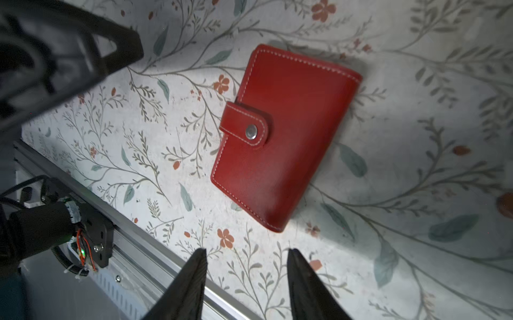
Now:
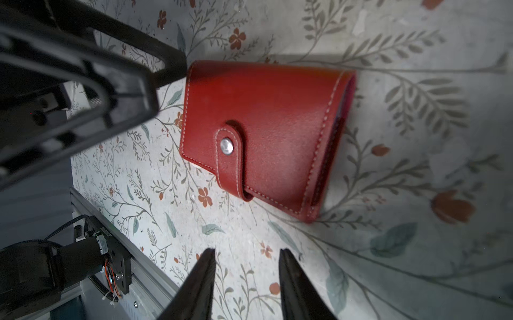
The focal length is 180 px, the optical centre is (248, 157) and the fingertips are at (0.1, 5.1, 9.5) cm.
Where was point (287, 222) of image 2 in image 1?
[344, 205]
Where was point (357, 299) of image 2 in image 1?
[403, 275]
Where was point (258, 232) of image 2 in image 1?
[307, 212]
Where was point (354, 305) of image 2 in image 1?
[400, 279]
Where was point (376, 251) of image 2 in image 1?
[434, 236]
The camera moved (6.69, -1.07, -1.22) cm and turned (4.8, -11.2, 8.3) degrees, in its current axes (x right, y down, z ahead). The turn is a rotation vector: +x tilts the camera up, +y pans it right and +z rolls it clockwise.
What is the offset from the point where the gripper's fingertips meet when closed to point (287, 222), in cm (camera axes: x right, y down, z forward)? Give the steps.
Match in image 1: (344, 205)
Lens distortion: small
Corrected for the turn = (344, 205) rotated by (-4.8, 11.2, -8.3) degrees = (407, 210)
Shift in x = 407 - 287 = 120 px
Pixels from centre = 407 - 248 = 159 px
Depth = (focal length · move right - pixels from centre · move ahead) / shift = (180 · 6.69 - 159 · (-1.22)) / 120 = (1204.2 - (-193.98)) / 120 = 1398.18 / 120 = 11.7 cm
Right of the camera ≈ 2.5 cm
Down from the camera ≈ 4.0 cm
Offset = (right, down, depth) - fingertips = (2.5, 4.0, 11.7) - (0.1, 5.1, 9.5) = (2.4, -1.1, 2.2) cm
Is that point where the fingertips would close? no
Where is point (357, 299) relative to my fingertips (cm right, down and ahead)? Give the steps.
Match in image 1: (403, 275)
Lens distortion: small
Corrected for the turn = (403, 275) rotated by (-4.8, 11.2, -8.3) degrees = (517, 297)
Shift in x = 517 - 357 = 160 px
Pixels from centre = 517 - 248 = 269 px
Depth = (focal length · move right - pixels from centre · move ahead) / shift = (180 · 6.69 - 269 · (-1.22)) / 160 = (1204.2 - (-328.18)) / 160 = 1532.38 / 160 = 9.6 cm
Right of the camera ≈ 5.8 cm
Down from the camera ≈ 7.1 cm
Offset = (right, down, depth) - fingertips = (5.8, 7.1, 9.6) - (0.1, 5.1, 9.5) = (5.7, 2.0, 0.1) cm
Is that point where the fingertips would close? no
